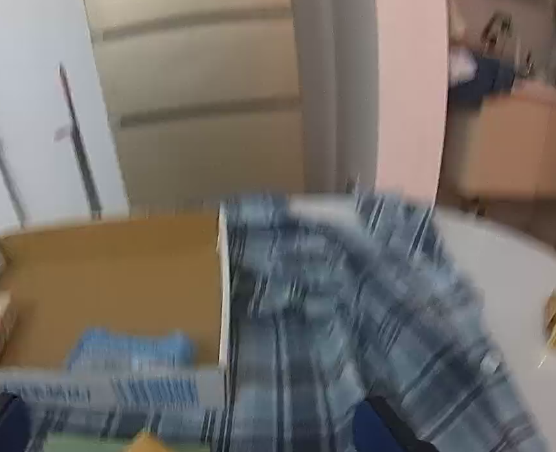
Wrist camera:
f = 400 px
**Less than 0.7 m from the camera: is that where the desk at pixel (506, 266) is?**
Yes.

**Depth check: is pixel (239, 8) in front of pixel (459, 434) from the camera's point of view?**
No.

**farther from camera: pixel (444, 69) or pixel (105, 88)?**
pixel (444, 69)

**Which object has the greater depth, pixel (268, 13) or pixel (45, 425)?**
pixel (268, 13)

**0.59 m — is pixel (60, 340) closer than that to the camera?**
Yes.

**In the actual world, pixel (239, 8) is how far from the desk at pixel (506, 266)? (Unit: meters) Digits only.**
0.847

